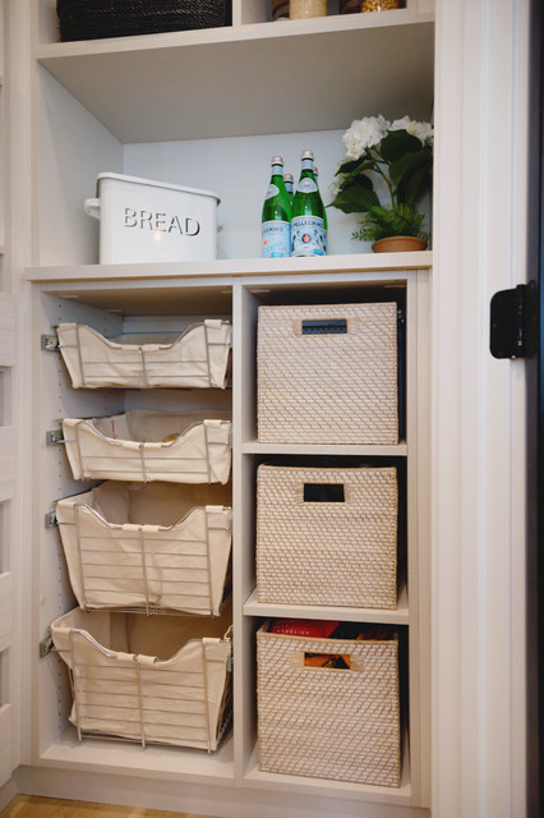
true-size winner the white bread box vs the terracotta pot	white bread box
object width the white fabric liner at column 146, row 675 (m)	0.47
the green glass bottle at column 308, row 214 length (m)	0.28
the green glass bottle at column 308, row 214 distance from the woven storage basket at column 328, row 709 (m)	1.30
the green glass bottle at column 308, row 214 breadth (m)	0.09
